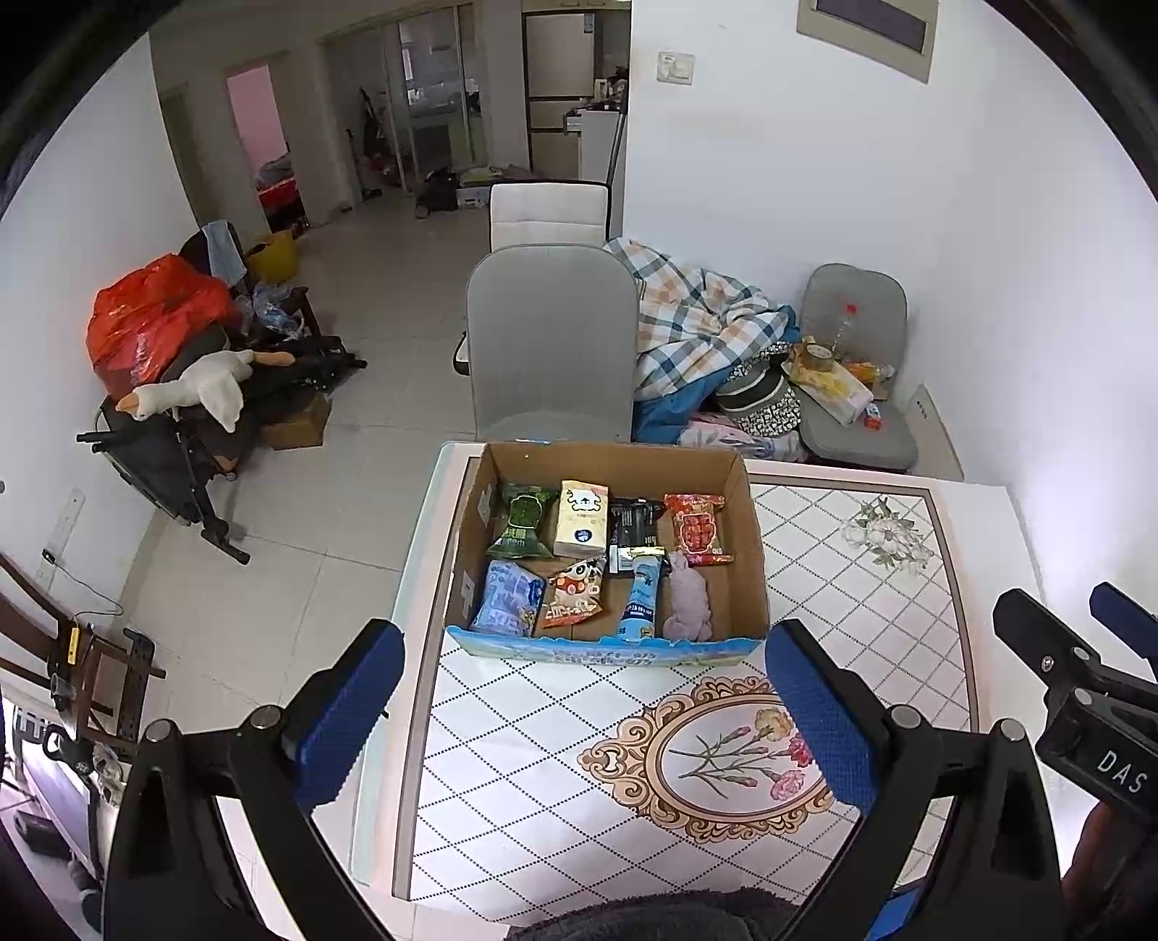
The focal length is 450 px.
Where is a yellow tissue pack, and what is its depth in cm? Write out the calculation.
Position in the image: (580, 517)
Opposite edges: (556, 517), (607, 524)
Size in the image = √((607 - 556)² + (524 - 517)²) = 51 px
True size ≈ 6.4 cm
Distance = focal length × true size / size in the image = 450 × 6.4 / 51 = 56.5 cm
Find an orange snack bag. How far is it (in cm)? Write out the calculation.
Position in the image: (575, 594)
Opposite edges: (570, 624), (574, 563)
Size in the image = √((574 - 570)² + (624 - 563)²) = 61 px
True size ≈ 7.3 cm
Distance = focal length × true size / size in the image = 450 × 7.3 / 61 = 53.9 cm
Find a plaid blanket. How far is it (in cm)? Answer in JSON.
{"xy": [695, 319], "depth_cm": 109.5}
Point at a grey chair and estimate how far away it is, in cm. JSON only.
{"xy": [550, 340], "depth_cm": 93.9}
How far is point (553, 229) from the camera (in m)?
1.242
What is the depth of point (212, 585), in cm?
125.6
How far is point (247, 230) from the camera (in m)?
2.260
